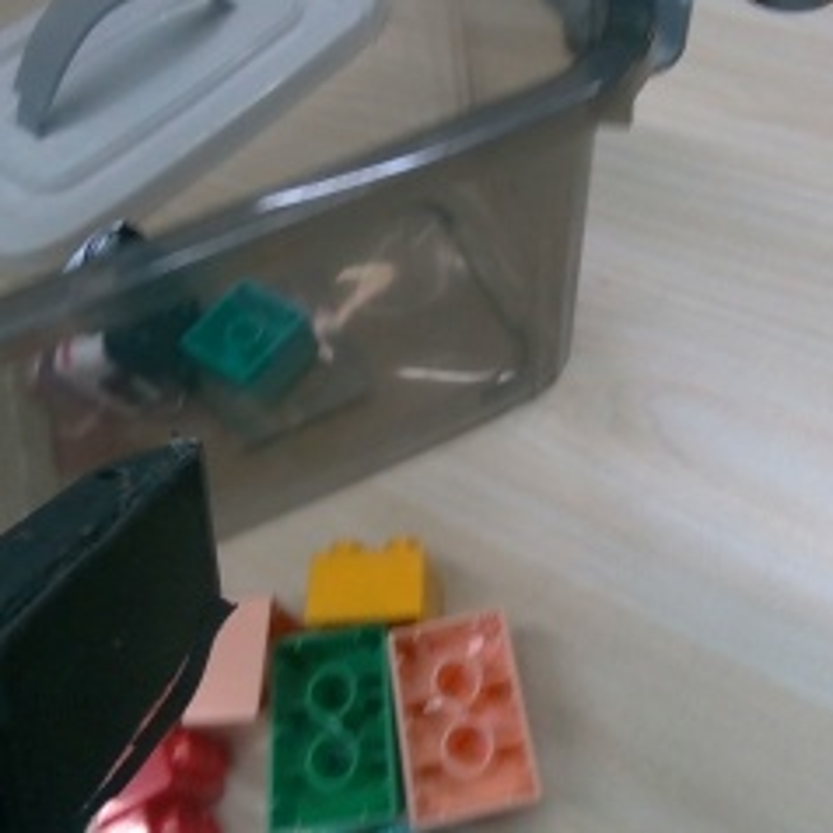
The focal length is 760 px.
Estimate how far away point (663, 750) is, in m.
0.203
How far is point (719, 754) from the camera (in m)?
0.201
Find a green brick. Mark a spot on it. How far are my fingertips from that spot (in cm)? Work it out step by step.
Where the fingertips would meet: at (576, 457), depth: about 11.2 cm
Green brick: at (334, 754), depth: about 19.4 cm
Forward = object depth - fingertip depth = 19.4 - 11.2 = 8.2 cm
Right of the fingertips: about -5.6 cm
Down from the fingertips: about 8.1 cm
Total distance = sqrt(forward^2 + right^2 + down^2) = sqrt(8.2^2 + (-5.6)^2 + 8.1^2) = 12.8 cm
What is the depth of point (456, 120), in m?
0.143
